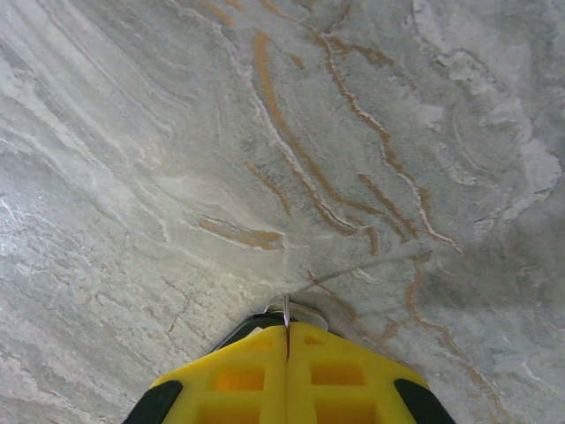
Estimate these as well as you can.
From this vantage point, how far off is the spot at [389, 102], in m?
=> Its depth is about 0.077 meters.
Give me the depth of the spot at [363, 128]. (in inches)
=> That's 3.1 inches.
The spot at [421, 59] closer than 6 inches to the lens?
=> yes
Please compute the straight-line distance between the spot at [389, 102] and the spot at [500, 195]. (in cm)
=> Approximately 3.5 centimeters.
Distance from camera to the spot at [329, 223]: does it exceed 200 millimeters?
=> no
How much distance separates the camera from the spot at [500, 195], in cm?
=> Close to 8.1 centimeters.
